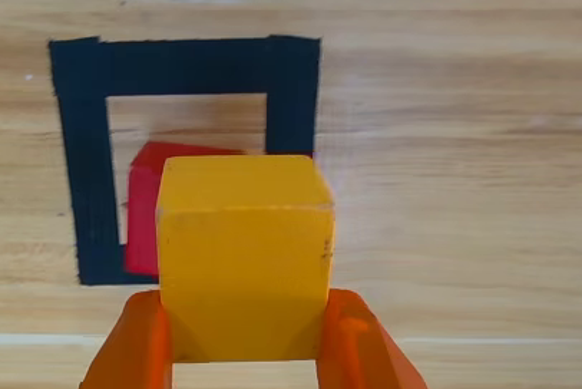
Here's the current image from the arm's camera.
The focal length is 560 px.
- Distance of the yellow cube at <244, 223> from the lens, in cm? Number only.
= 12.5
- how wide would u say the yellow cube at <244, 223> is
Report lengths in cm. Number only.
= 3.9
